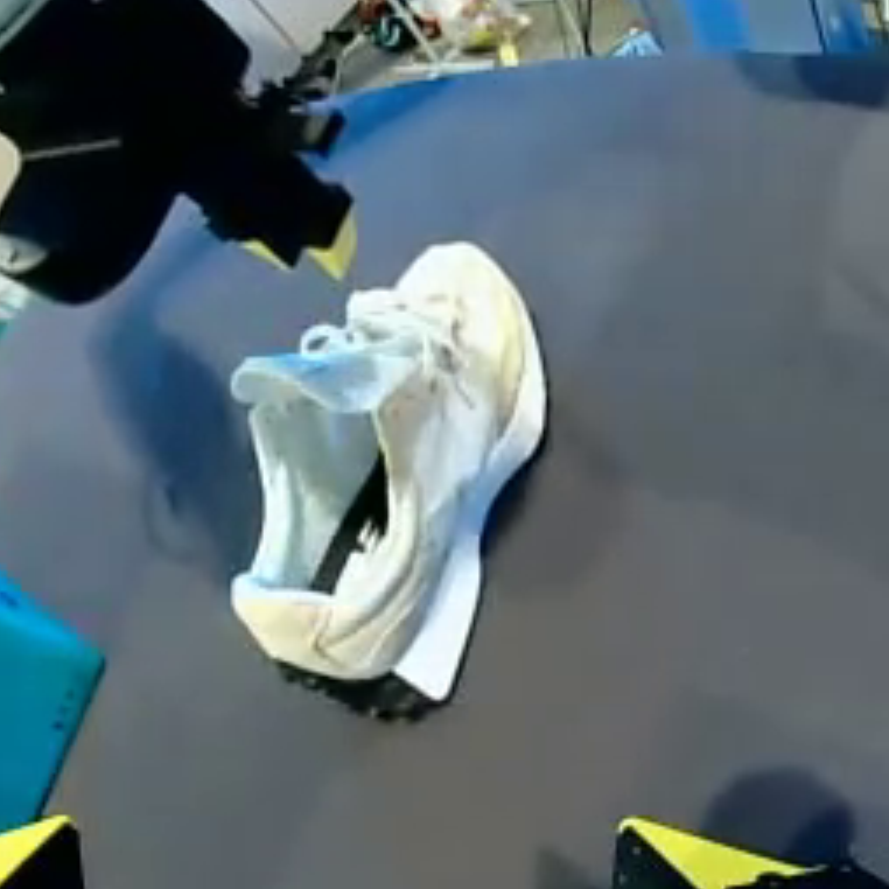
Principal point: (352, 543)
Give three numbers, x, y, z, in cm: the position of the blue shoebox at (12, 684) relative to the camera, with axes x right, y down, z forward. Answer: -25.5, 9.9, 51.1
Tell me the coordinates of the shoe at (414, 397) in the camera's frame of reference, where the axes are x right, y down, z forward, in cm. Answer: 3.1, -7.4, 34.6
